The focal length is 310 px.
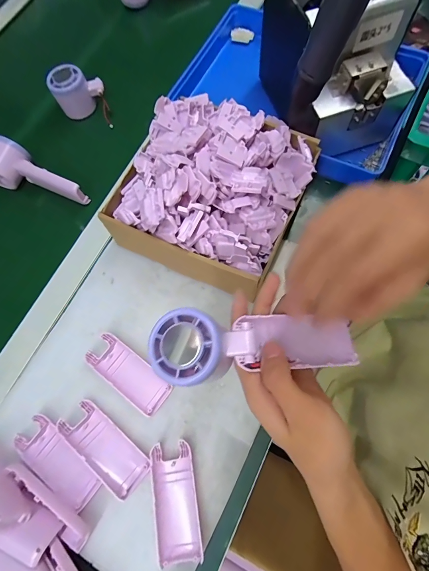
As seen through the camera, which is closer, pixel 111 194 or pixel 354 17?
pixel 354 17

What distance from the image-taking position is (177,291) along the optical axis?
0.39 m

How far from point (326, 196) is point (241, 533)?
454mm

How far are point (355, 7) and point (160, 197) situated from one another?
216 mm

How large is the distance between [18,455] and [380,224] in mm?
405

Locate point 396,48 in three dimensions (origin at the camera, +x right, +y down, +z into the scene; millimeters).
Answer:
(217, -283, 366)

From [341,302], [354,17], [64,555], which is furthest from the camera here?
[64,555]

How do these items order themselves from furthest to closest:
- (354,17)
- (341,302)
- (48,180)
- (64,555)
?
1. (48,180)
2. (64,555)
3. (354,17)
4. (341,302)

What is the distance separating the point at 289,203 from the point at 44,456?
0.38m

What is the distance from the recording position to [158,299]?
0.39 meters

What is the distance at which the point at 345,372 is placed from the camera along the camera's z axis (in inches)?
18.03

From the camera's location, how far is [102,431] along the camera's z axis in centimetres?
33.2

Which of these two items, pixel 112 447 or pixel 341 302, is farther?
pixel 112 447

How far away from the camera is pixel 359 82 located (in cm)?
34.6

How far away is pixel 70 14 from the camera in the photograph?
2.266 feet

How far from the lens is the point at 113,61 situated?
0.67m

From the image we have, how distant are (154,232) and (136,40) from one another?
1.792ft

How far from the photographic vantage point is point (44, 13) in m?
0.67

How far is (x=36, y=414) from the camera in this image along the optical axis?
0.34 m

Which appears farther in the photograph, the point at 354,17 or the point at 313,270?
the point at 354,17

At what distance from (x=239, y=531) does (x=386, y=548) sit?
0.700ft

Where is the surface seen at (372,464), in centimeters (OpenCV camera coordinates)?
(16.3, 18.5, 31.7)

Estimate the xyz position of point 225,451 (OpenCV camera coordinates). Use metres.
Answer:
(0.011, 0.179, 0.331)
